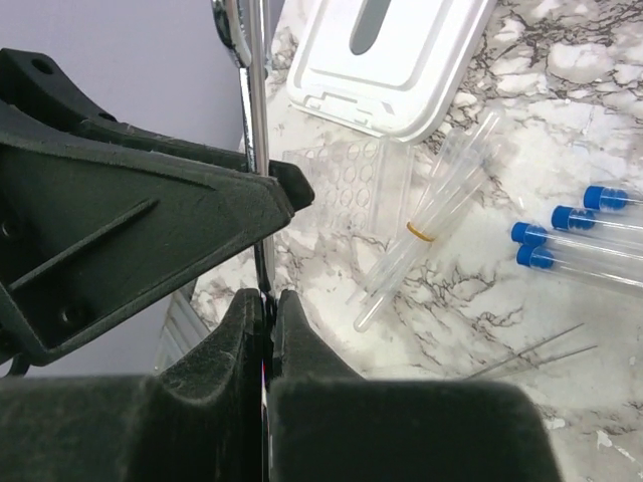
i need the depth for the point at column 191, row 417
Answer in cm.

Approx. 4.3 centimetres.

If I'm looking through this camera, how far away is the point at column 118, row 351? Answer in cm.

Approx. 64.6 centimetres.

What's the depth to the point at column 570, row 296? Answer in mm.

Approx. 256 millimetres.

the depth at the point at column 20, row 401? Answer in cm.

Approx. 3.1 centimetres.

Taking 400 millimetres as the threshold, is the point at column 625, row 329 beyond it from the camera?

No.

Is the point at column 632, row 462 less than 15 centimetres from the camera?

No.

